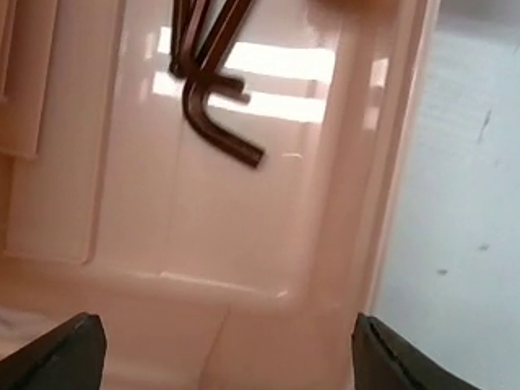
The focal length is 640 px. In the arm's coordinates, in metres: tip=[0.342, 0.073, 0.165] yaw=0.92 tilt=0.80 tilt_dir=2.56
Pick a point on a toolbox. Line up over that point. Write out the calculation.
Toolbox: pixel (270, 350)
Where the gripper would land: (261, 265)
Error right in the image ≈ 0.007 m
Error up in the image ≈ -0.027 m
Image right, in the arm's axes = (cos(yaw), sin(yaw)) = (cos(0.92), sin(0.92)) = (0.606, 0.796)
Image up, in the arm's axes = (-sin(yaw), cos(yaw)) = (-0.796, 0.606)
Move = error right × image right + error up × image up = 0.007 × (0.606, 0.796) + (-0.027) × (-0.796, 0.606) = (0.026, -0.011) m
Goal = tip + move = (0.342, 0.073) + (0.026, -0.011) = (0.368, 0.062) m
Distance to move = √(0.026² + (-0.011)²) = 0.028 m
Lined up before moving (within 0.02 m)? 0.028 ≥ 0.02, so no
